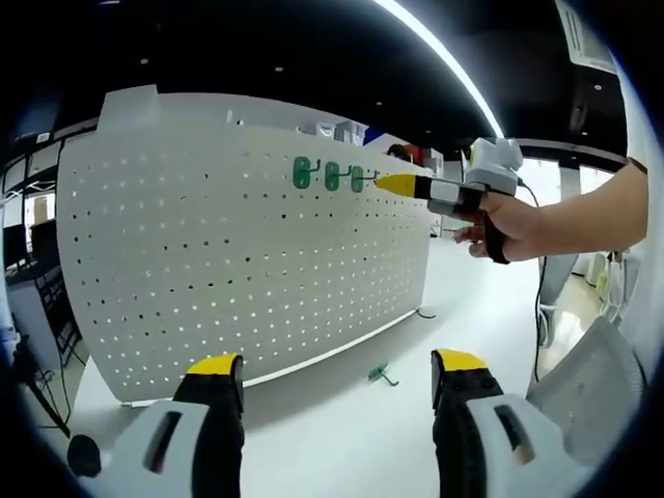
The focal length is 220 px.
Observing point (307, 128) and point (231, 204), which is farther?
point (307, 128)

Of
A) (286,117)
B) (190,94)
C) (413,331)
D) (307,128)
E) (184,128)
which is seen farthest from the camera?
(307,128)

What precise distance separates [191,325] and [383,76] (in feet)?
10.744

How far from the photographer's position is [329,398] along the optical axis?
0.913 ft

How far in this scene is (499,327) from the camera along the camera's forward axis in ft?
1.412

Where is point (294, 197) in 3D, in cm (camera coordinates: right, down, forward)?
(-5.4, -7.4, 28.4)

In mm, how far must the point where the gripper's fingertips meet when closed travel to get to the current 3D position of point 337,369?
269

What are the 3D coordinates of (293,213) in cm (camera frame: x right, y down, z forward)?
(-5.6, -5.4, 28.8)

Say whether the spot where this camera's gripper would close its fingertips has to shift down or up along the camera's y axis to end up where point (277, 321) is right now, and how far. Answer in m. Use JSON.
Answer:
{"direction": "down", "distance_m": 0.049}

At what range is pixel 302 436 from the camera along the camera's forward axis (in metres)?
0.206

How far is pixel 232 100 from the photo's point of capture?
2.066 meters

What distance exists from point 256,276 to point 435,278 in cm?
75.4

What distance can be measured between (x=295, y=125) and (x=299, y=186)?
2.983m

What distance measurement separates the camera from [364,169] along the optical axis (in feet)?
1.146

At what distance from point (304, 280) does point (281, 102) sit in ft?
10.210

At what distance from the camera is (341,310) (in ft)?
1.248

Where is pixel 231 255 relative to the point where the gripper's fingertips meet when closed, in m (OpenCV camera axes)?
(-0.123, -0.048, 0.123)

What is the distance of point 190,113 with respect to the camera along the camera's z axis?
180.0 cm

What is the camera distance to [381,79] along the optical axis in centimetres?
226.6

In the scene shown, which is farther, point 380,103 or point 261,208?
point 380,103

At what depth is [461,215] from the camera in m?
0.245

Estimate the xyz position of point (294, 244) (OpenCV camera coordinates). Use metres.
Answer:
(-0.056, -0.012, 0.298)

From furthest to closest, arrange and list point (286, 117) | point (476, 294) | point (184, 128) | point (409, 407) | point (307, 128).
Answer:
point (307, 128) > point (286, 117) > point (476, 294) > point (409, 407) > point (184, 128)

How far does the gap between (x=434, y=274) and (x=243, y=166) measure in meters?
0.862

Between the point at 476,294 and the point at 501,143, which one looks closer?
the point at 501,143

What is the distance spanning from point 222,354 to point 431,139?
5139mm

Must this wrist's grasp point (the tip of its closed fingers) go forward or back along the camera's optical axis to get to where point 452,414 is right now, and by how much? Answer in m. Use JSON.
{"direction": "back", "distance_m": 0.071}
